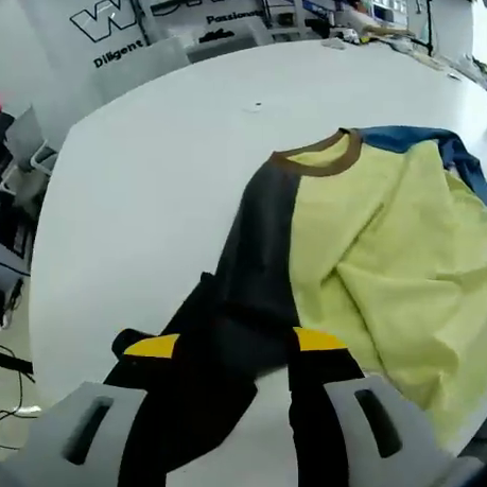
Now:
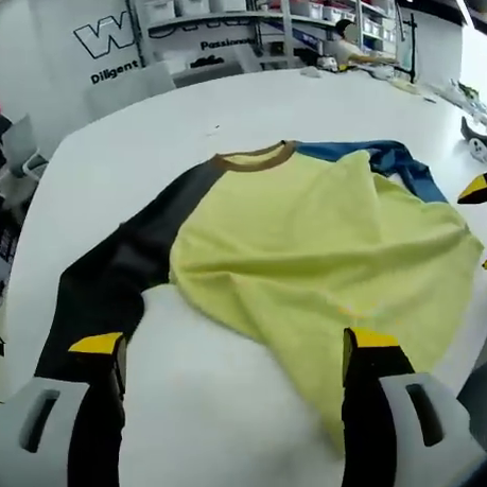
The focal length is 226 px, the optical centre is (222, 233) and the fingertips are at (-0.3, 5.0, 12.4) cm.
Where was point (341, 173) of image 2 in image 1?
[416, 170]
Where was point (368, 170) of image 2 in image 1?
[441, 166]
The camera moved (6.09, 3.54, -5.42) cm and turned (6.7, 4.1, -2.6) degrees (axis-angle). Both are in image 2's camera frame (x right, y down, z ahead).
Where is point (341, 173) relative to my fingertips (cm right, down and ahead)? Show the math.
In image 1: (416, 170)
Lens distortion: too large to triangulate
Depth by eye ~ 26.0 cm
Right of the camera ~ 15.6 cm
Down from the camera ~ -7.9 cm
Offset = (right, down, depth) - fingertips = (15.6, -7.9, 26.0) - (-0.3, 5.0, 12.4) = (15.9, -12.9, 13.6) cm
Would closing now pinch that exact spot? no
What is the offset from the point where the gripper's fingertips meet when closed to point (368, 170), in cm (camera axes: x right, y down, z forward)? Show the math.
In image 1: (441, 166)
Lens distortion: too large to triangulate
Depth by eye ~ 24.0 cm
Right of the camera ~ 19.0 cm
Down from the camera ~ -8.3 cm
Offset = (right, down, depth) - fingertips = (19.0, -8.3, 24.0) - (-0.3, 5.0, 12.4) = (19.3, -13.3, 11.6) cm
Would closing now pinch that exact spot? no
